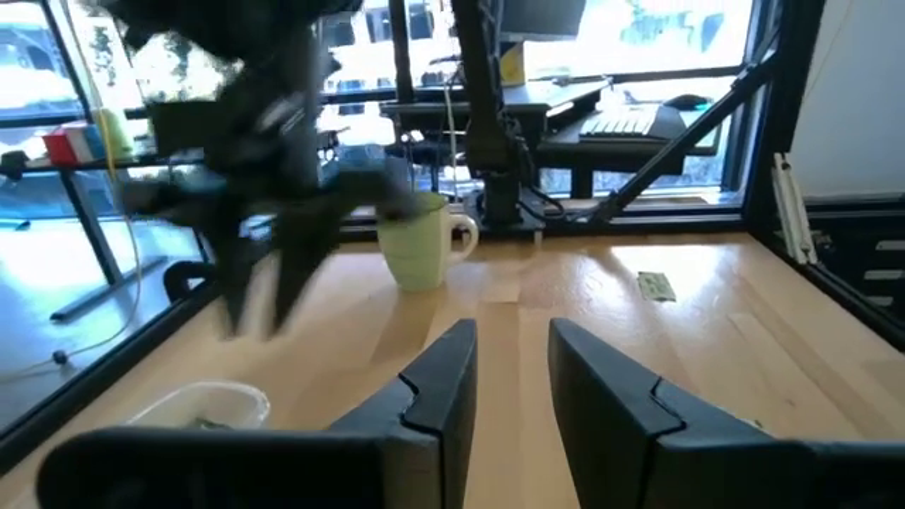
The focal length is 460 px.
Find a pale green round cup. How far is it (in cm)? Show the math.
Position in the image: (416, 241)
Opposite edges: (391, 272), (450, 213)
Apparent span = √((450 − 391)² + (272 − 213)²) = 83 px
True span ≈ 10.0 cm
Depth = focal length × true span ÷ apparent span = 460 × 10.0 ÷ 83 = 55.4 cm
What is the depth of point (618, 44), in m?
2.949
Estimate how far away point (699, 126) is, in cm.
62.2
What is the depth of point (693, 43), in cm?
290.6
